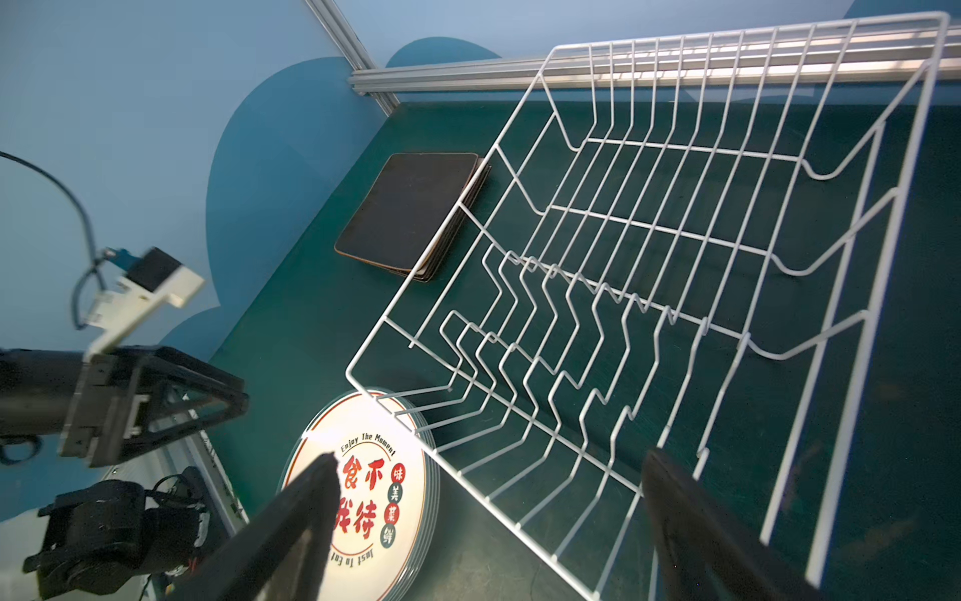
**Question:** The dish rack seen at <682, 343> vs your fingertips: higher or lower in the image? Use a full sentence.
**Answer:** The dish rack seen at <682, 343> is higher in the image.

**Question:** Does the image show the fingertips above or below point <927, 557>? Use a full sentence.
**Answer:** The fingertips appear above point <927, 557> in the image.

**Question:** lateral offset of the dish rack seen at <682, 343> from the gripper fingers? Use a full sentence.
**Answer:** The side offset from the fingertips to the dish rack seen at <682, 343> works out to 18.8 centimetres to the right.

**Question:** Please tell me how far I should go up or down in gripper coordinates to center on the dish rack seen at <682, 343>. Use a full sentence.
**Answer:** The TCP, moving up or down in the end effector's frame to center on the dish rack seen at <682, 343>, needs to go 10.5 centimetres down.

